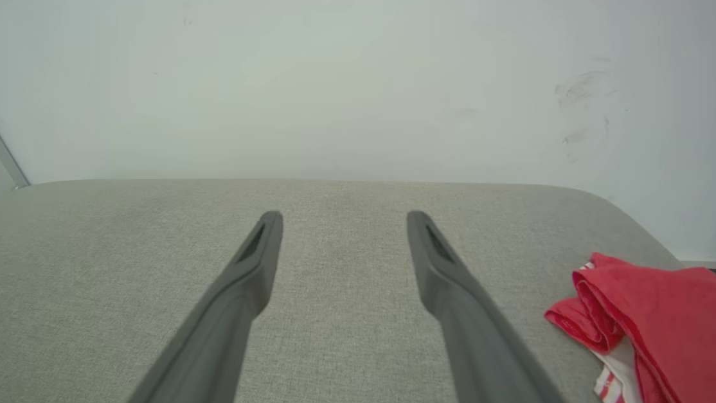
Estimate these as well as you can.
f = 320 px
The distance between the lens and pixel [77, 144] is 30.1 in.
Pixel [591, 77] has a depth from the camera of 22.9 in.
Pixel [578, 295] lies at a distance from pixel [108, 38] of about 35.4 in.
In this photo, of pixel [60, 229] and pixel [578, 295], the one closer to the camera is pixel [578, 295].
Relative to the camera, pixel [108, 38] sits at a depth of 24.3 in.
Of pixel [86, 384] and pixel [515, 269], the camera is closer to pixel [86, 384].
